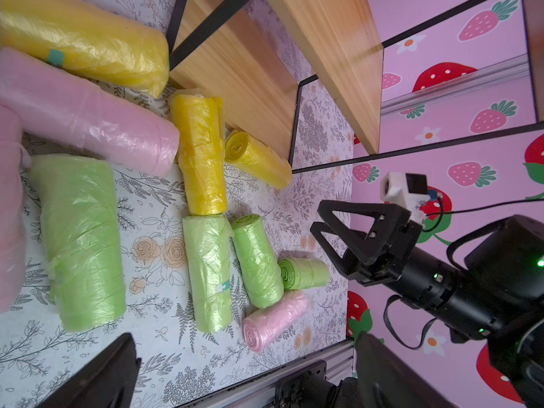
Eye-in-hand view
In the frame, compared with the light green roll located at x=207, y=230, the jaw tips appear lower.
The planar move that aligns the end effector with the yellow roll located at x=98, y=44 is 133 millimeters left and 120 millimeters up.
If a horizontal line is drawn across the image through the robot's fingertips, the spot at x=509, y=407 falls below it.
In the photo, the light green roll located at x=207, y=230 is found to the left of the gripper.
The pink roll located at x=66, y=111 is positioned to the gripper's left.
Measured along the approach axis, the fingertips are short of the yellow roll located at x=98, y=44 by 179 millimeters.
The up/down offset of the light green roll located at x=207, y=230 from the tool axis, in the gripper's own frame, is 57 millimeters down.
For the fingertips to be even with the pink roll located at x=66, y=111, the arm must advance 134 millimeters.
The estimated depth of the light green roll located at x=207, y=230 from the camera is 280 millimeters.
